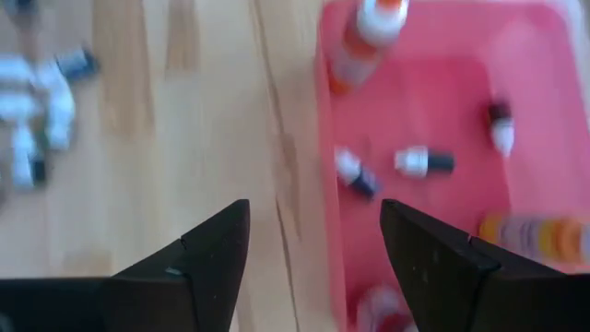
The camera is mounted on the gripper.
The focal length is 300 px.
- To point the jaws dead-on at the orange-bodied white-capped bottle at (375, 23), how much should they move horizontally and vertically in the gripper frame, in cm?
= 3.7 to the right, then 7.3 up
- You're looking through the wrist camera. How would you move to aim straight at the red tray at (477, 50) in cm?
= 16.1 to the right, then 6.0 up
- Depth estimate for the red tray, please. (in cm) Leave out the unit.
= 27.9
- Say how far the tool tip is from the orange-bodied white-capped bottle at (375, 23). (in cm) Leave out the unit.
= 12.7
